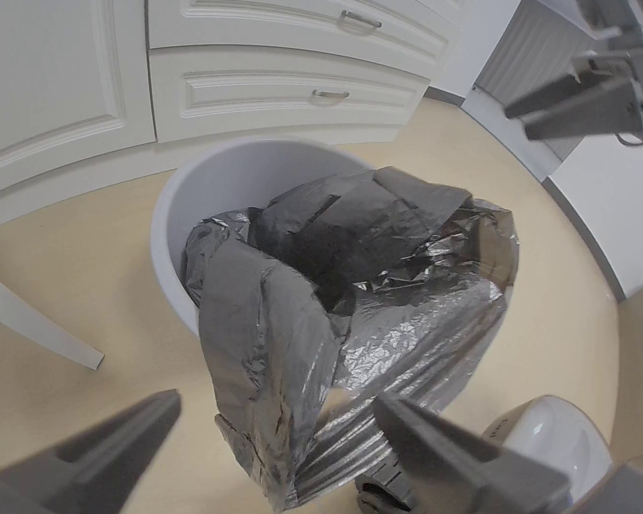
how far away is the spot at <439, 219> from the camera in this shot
~15.8 cm
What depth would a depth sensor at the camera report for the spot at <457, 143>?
~127.4 cm
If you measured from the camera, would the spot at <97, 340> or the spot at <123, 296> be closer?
the spot at <97, 340>
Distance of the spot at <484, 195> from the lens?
~98.1 cm
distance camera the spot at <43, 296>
~24.5 cm
